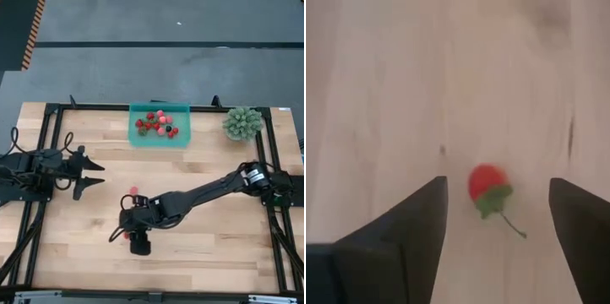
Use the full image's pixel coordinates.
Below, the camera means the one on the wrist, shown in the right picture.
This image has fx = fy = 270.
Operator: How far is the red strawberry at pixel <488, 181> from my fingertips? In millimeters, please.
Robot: 61 millimeters
